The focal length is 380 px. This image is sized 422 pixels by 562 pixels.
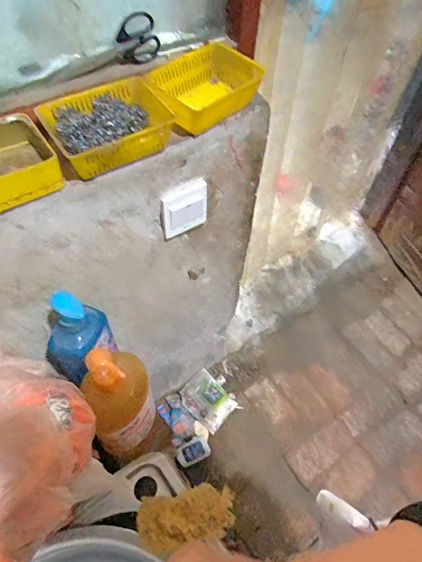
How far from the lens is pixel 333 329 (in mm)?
1465

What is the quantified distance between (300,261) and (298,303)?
0.193 metres

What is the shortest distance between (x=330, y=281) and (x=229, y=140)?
3.687ft

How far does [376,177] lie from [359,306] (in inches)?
22.31

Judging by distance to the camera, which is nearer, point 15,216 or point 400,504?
point 15,216

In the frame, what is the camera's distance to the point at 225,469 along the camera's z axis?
115.4cm

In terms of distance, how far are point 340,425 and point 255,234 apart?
75.6 centimetres

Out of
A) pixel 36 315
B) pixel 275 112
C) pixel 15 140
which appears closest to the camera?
pixel 15 140

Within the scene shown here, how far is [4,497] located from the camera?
224mm

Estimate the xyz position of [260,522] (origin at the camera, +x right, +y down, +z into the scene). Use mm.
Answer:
(140, 685, 1077)

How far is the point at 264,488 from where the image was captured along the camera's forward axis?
1.138 metres

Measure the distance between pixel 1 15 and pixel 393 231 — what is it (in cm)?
154.5

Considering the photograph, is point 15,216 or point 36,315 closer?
point 15,216

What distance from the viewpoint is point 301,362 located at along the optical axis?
1.382 meters

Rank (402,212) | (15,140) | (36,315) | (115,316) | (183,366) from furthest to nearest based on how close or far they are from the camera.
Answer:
(402,212) → (183,366) → (115,316) → (36,315) → (15,140)

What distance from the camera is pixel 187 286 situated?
854 millimetres

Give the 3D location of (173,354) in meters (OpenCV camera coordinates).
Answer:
(-0.104, 0.205, 1.063)

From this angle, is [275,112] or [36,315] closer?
[36,315]

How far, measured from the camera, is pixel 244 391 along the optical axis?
1.306 m

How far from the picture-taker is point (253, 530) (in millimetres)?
1059

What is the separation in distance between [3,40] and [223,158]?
34.0cm

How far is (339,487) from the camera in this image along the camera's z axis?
1.140m

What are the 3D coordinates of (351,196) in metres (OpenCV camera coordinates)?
(0.665, -0.398, 1.791)
